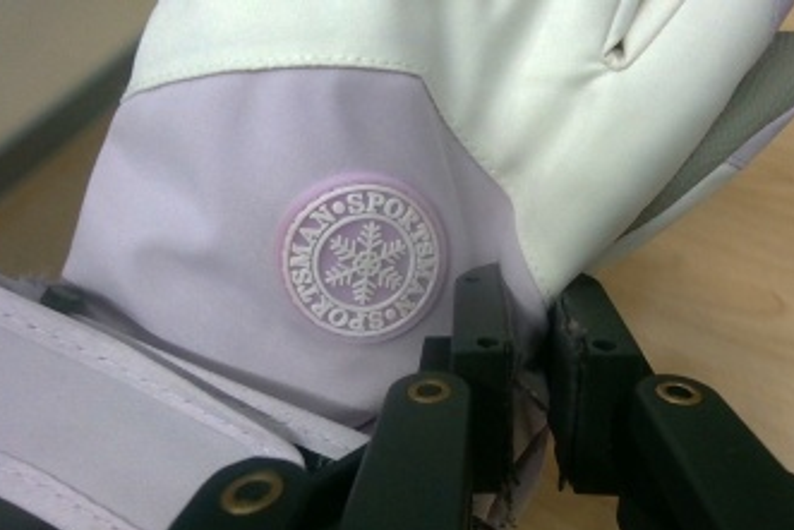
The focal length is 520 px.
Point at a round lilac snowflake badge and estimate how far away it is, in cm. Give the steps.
Pixel: (363, 257)
Endpoints: (281, 260), (442, 260)
Apparent size = 442 - 281 = 161 px
True size: about 2.7 cm
Depth = focal length * true size / apparent size = 520 * 2.7 / 161 = 8.7 cm
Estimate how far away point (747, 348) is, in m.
0.197
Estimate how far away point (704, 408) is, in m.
0.067
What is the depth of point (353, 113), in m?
0.086
